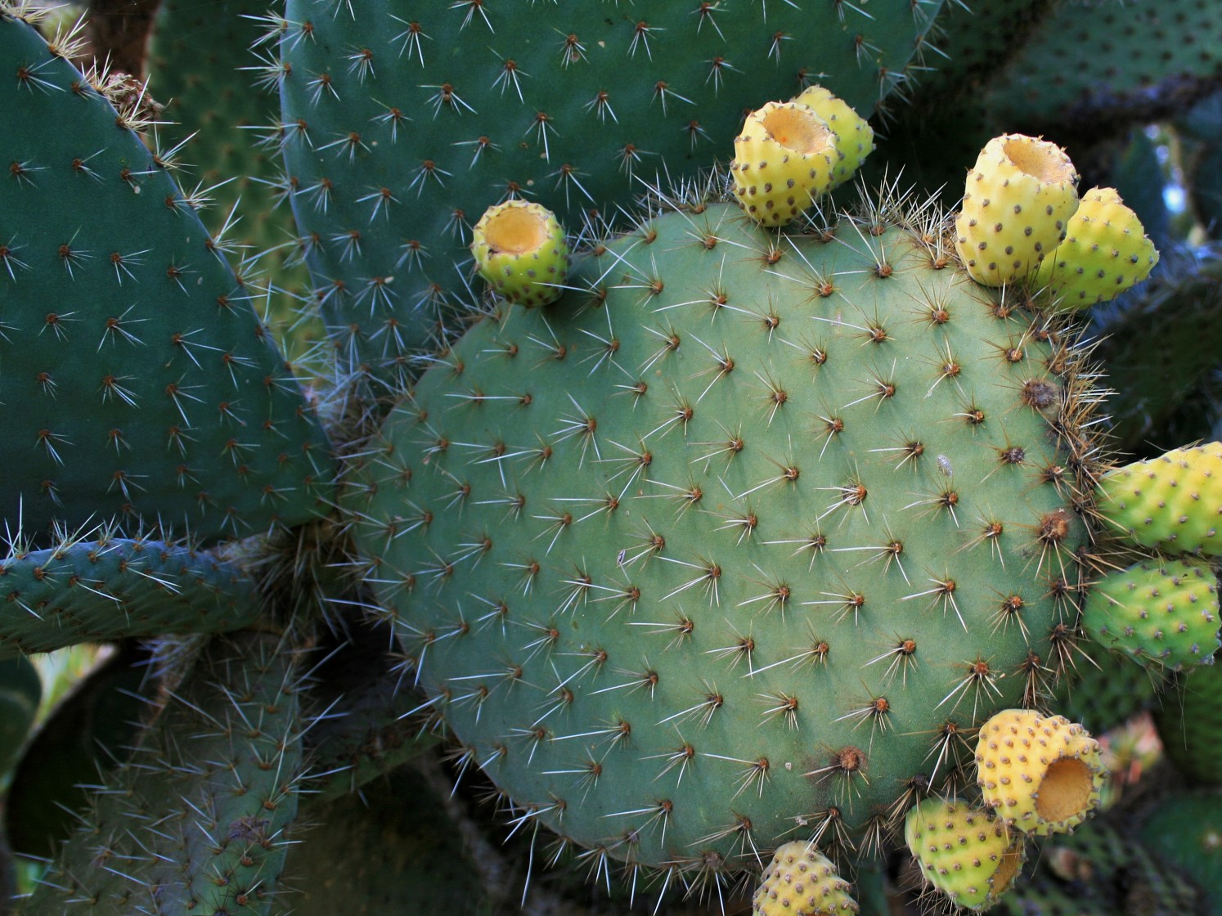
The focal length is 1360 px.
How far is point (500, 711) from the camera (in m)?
0.618
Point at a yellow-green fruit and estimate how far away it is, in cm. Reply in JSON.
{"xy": [1183, 501], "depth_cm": 50.6}
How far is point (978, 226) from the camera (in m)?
0.517
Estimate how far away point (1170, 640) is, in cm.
50.3
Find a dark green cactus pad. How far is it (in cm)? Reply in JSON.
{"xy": [732, 536], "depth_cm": 56.7}
